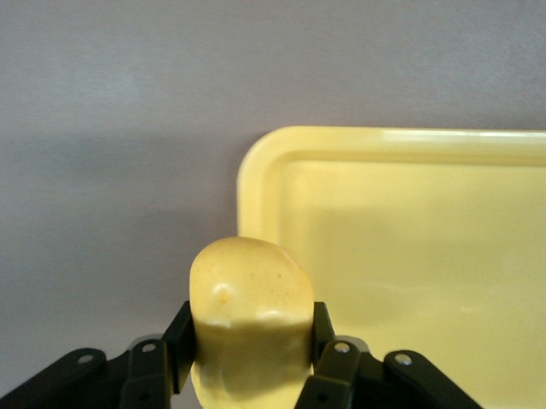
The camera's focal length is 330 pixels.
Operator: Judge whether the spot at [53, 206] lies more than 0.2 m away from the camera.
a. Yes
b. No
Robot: a.
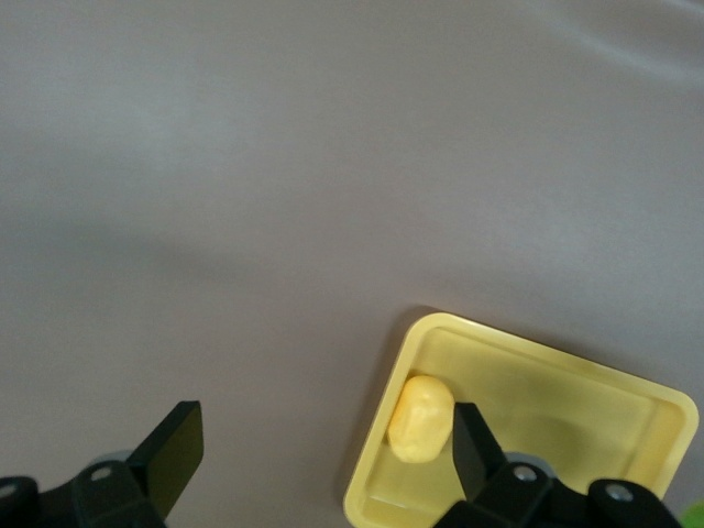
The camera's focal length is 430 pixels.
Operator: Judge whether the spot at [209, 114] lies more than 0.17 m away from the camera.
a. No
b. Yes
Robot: b.
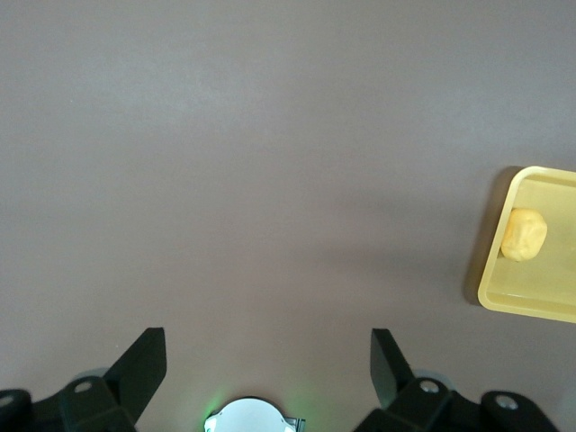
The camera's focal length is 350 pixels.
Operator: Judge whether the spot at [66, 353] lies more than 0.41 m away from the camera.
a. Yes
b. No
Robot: a.
